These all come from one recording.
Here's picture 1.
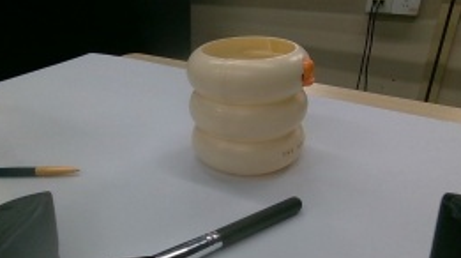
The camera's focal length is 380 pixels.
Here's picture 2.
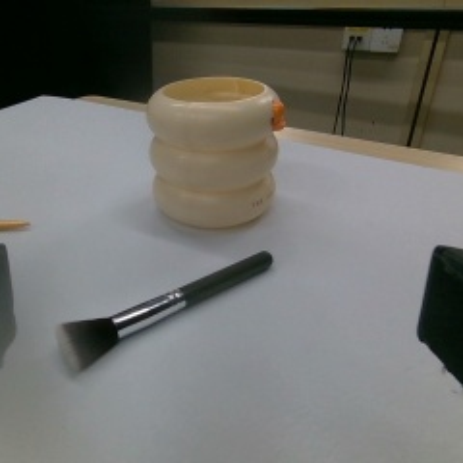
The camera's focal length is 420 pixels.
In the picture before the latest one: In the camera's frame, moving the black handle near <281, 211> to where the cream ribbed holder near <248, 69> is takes 0.023 m left, 0.103 m up and 0.006 m forward.
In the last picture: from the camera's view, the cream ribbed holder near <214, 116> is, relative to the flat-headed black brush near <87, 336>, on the right.
